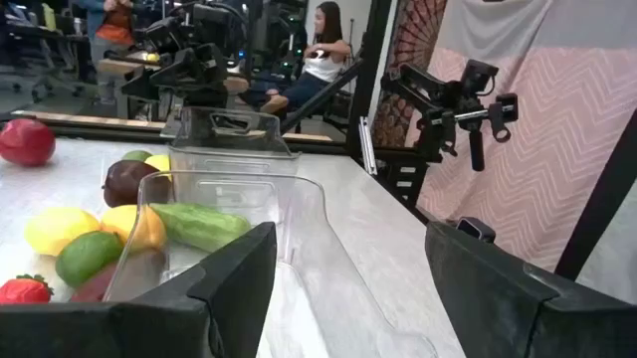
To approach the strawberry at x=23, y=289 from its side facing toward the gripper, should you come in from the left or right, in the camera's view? Right.
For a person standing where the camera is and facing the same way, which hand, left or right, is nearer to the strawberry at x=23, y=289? Left.
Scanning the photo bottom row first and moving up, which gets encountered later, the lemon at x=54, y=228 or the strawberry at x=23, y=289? The lemon.
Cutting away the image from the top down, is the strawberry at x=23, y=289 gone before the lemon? No.
